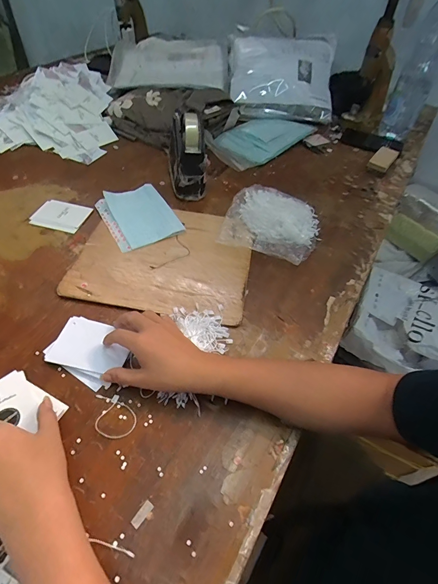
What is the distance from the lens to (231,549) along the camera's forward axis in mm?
318

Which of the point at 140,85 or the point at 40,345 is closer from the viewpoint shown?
the point at 40,345

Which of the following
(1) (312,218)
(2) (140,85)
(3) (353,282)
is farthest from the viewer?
(2) (140,85)

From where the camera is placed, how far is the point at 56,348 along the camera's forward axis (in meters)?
0.429

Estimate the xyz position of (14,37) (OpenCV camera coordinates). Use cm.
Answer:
(-111.3, -138.5, 175.5)

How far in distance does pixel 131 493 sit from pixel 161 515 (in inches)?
1.54

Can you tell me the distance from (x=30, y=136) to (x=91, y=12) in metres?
1.268

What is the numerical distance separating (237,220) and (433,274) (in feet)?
2.661

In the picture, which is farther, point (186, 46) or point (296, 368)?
point (186, 46)

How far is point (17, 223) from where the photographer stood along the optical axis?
58.7cm

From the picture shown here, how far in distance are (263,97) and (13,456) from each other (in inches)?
38.75

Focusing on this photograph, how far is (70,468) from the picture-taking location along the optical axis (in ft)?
1.157

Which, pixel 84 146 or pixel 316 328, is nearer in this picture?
pixel 316 328

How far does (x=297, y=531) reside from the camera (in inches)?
18.55

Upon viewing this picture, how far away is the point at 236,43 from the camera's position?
93.5cm

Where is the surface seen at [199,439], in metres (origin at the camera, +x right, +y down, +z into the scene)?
(-0.022, 0.173, 0.380)

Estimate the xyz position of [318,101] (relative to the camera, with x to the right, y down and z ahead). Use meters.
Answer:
(0.273, -0.523, 0.885)

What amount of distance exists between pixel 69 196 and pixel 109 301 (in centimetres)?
29.3

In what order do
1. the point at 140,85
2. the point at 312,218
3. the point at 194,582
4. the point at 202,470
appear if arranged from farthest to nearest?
the point at 140,85, the point at 312,218, the point at 202,470, the point at 194,582

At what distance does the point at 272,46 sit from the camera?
84.3 cm

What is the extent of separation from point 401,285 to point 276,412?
718mm

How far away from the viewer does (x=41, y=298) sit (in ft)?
1.599

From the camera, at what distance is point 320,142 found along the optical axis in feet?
2.933
